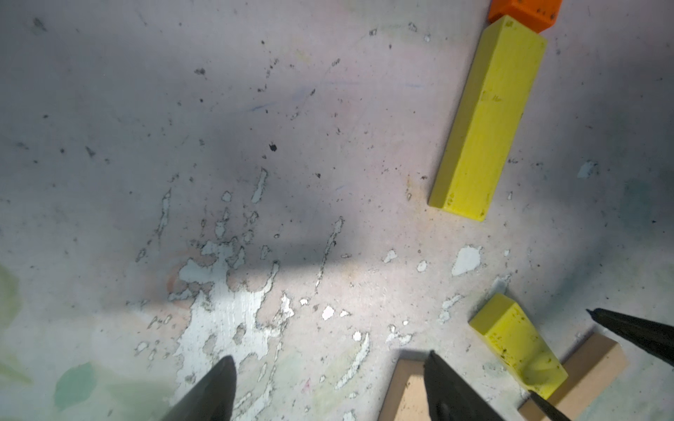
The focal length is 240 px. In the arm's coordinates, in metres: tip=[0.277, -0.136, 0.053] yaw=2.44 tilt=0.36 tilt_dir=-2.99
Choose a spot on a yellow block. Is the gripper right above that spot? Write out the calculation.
Yellow block: at (511, 47)
Going straight down, the gripper lands at: (313, 303)
Gap right in the image ≈ 0.096 m
Gap up in the image ≈ 0.123 m
Image right, in the arm's axes = (cos(yaw), sin(yaw)) = (cos(2.44), sin(2.44)) = (-0.764, 0.645)
Image up, in the arm's axes = (-sin(yaw), cos(yaw)) = (-0.645, -0.764)
Move = gap right * image right + gap up * image up = 0.096 * (-0.764, 0.645) + 0.123 * (-0.645, -0.764) = (-0.153, -0.032) m
Target = tip + move = (0.277, -0.136) + (-0.153, -0.032) = (0.124, -0.168) m
Distance to move = sqrt((-0.153)^2 + (-0.032)^2) = 0.156 m
Lined up (within 0.02 m)? 0.156 >= 0.02, so no
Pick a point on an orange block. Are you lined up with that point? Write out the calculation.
Orange block: at (534, 13)
Going straight down, the gripper lands at: (313, 303)
Gap right in the image ≈ 0.107 m
Gap up in the image ≈ 0.137 m
Image right, in the arm's axes = (cos(yaw), sin(yaw)) = (cos(2.44), sin(2.44)) = (-0.764, 0.645)
Image up, in the arm's axes = (-sin(yaw), cos(yaw)) = (-0.645, -0.764)
Move = gap right * image right + gap up * image up = 0.107 * (-0.764, 0.645) + 0.137 * (-0.645, -0.764) = (-0.170, -0.036) m
Target = tip + move = (0.277, -0.136) + (-0.170, -0.036) = (0.107, -0.172) m
Distance to move = sqrt((-0.170)^2 + (-0.036)^2) = 0.174 m
Lined up (within 0.02 m)? 0.174 >= 0.02, so no
